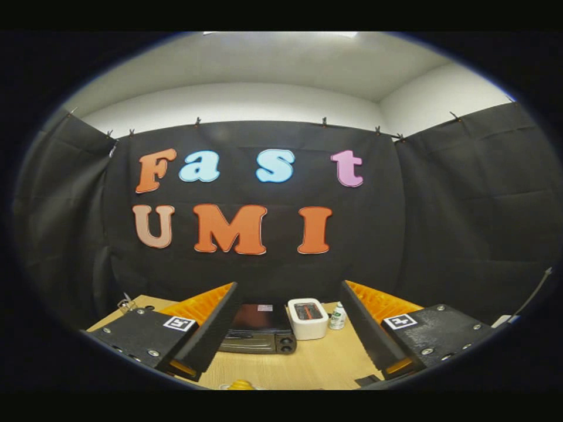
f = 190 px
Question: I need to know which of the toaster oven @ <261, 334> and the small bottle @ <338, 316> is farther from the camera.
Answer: the small bottle

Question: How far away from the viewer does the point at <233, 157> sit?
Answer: 40.4 in

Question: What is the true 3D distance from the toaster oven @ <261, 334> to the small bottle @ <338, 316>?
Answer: 11.6 in

